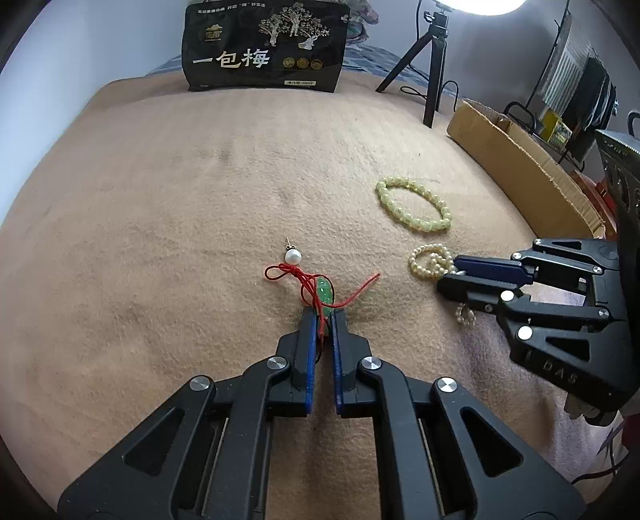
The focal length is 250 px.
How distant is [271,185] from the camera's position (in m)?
0.169

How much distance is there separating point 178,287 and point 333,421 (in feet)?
0.339

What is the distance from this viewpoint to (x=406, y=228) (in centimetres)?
16.6

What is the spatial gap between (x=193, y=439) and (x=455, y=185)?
268 millimetres

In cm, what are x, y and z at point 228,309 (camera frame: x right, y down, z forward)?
(-4.6, 2.8, 11.5)

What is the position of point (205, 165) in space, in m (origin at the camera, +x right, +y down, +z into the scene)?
(-0.092, -0.070, 0.173)

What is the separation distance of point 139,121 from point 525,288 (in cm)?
44.7

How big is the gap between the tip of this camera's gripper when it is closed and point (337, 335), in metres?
0.034

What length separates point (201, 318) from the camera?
0.360 feet

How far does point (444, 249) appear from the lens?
0.159 metres

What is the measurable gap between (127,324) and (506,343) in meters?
0.233

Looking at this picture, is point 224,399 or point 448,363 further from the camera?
point 448,363

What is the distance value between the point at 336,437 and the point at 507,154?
1.031ft

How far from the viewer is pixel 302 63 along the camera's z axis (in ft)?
0.892

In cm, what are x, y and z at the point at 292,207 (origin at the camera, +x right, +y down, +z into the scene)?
(-1.9, -3.0, 16.0)

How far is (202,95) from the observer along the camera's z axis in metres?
0.264

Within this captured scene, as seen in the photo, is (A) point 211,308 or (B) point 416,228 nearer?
(A) point 211,308

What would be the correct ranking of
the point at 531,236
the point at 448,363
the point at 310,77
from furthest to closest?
the point at 310,77, the point at 531,236, the point at 448,363

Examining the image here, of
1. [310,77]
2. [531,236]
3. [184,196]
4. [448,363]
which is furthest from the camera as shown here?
[310,77]

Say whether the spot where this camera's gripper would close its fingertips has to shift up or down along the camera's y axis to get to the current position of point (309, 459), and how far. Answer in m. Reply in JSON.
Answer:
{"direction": "down", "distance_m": 0.057}

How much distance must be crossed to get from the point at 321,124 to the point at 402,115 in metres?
0.154

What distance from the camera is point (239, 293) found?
12.2cm

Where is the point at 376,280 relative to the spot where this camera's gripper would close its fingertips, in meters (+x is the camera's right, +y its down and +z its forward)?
(0.032, -0.019, 0.008)

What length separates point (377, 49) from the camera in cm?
100.1

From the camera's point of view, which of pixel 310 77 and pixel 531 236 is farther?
pixel 310 77

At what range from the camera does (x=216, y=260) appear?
0.129m

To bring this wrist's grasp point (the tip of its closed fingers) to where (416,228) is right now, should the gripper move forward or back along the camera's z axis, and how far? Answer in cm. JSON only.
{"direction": "forward", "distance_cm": 3.6}
